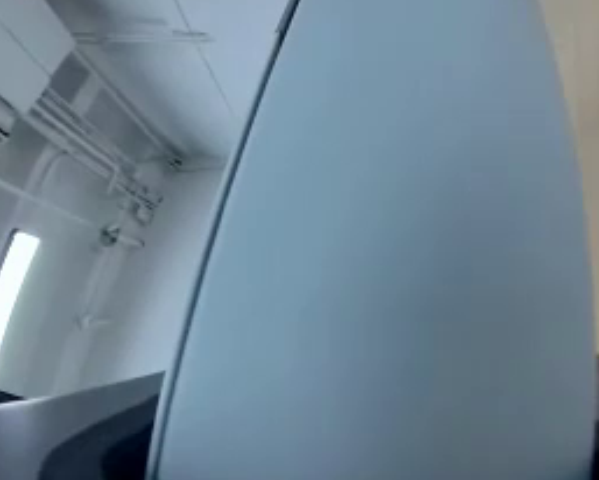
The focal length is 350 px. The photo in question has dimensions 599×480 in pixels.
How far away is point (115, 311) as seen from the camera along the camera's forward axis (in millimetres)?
3347

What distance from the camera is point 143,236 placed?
3501 mm

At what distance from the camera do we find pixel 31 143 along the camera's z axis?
218.0 cm

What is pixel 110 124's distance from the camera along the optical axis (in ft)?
8.90

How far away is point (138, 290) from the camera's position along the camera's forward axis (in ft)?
10.99
